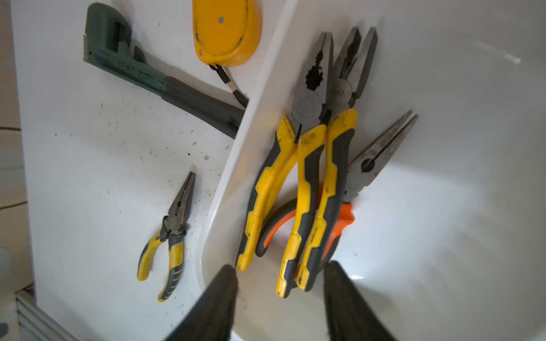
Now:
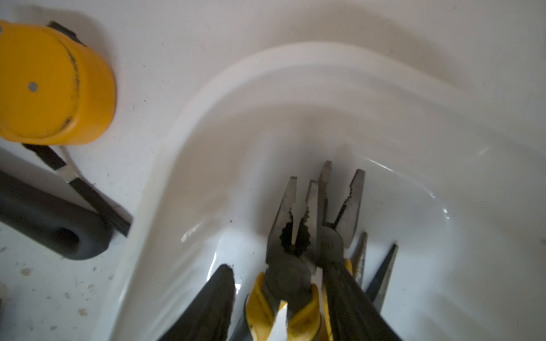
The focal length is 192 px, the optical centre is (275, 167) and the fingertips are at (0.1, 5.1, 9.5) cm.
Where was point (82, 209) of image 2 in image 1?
[241, 108]
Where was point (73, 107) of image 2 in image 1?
[244, 28]
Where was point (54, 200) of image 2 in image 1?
[226, 102]
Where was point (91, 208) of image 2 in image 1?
[243, 107]
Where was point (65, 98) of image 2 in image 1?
[239, 23]
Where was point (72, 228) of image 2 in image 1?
[238, 118]
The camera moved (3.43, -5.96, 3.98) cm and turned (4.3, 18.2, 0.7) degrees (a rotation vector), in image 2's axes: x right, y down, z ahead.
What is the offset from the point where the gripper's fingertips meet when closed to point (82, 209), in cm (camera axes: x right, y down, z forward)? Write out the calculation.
Match in image 1: (241, 108)
Lens distortion: small
Without the rotation = (241, 108) rotated by (-4.3, -18.2, -0.7) degrees = (173, 119)
Shift in x = 173 - 82 = 91 px
Pixels from centre = 173 - 275 = -102 px
Depth = (focal length × move right - pixels from centre × move ahead) / shift = (192 × 3.43 - (-102) × 3.98) / 91 = (658.56 - (-405.96)) / 91 = 1064.52 / 91 = 11.7 cm
Right of the camera ≈ -11.9 cm
Down from the camera ≈ 2.4 cm
From the fingertips = (right, down, depth) - fingertips = (-11.9, 2.4, 11.7) - (0.1, 5.1, 9.5) = (-12.0, -2.7, 2.2) cm
Would the fingertips close on that exact spot? no
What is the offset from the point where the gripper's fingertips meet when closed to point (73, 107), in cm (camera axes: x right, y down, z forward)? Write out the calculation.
Match in image 1: (244, 28)
Lens distortion: small
Without the rotation = (244, 28) rotated by (-4.3, -18.2, -0.7) degrees = (177, 36)
Shift in x = 177 - 73 = 104 px
Pixels from centre = 177 - 275 = -98 px
Depth = (focal length × move right - pixels from centre × move ahead) / shift = (192 × 3.43 - (-98) × 3.98) / 104 = (658.56 - (-390.04)) / 104 = 1048.6 / 104 = 10.1 cm
Right of the camera ≈ -10.7 cm
Down from the camera ≈ -2.9 cm
From the fingertips = (right, down, depth) - fingertips = (-10.7, -2.9, 10.1) - (0.1, 5.1, 9.5) = (-10.8, -8.0, 0.6) cm
Would the fingertips close on that exact spot? no
